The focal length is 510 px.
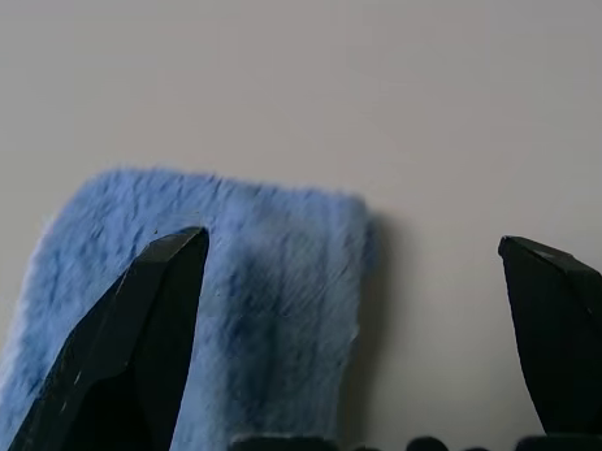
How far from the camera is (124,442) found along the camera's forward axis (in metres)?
0.082

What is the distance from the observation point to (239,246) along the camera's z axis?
14.6 centimetres

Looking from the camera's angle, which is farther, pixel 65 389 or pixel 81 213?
pixel 81 213

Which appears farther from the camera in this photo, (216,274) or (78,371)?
(216,274)

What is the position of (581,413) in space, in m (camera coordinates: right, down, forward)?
(0.048, 0.032, 0.085)

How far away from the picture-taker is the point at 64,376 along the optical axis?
0.077 metres

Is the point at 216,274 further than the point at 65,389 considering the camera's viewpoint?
Yes

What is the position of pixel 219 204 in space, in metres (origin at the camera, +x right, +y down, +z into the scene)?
(-0.025, -0.006, 0.155)

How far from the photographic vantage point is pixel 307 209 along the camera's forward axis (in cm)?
15.2

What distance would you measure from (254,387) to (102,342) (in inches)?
2.55

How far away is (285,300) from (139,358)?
0.065 meters

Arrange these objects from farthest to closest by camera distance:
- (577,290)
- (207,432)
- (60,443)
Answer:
(207,432)
(577,290)
(60,443)

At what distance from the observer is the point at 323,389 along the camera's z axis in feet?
0.462

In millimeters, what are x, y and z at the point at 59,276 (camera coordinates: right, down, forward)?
(-74, 15, 158)

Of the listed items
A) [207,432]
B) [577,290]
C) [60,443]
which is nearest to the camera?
[60,443]

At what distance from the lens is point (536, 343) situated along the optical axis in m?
0.104

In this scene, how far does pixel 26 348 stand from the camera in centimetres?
15.1

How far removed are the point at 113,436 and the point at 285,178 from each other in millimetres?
134

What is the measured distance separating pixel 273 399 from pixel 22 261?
0.450ft

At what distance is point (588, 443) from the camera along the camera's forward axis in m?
0.061

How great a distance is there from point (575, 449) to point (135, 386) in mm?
61

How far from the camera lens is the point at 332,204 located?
0.152m

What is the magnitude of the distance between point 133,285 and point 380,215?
0.347ft
